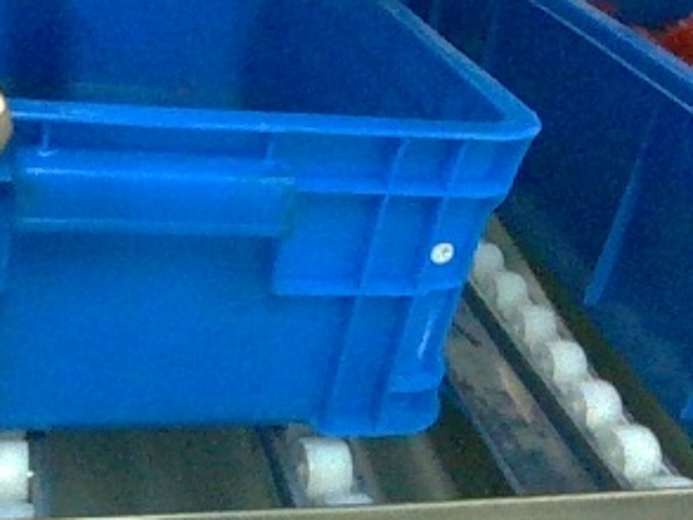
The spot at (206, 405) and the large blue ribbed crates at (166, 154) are 135 millimetres apart.
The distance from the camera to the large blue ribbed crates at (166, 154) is 338 millimetres.
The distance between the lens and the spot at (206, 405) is 425 millimetres.
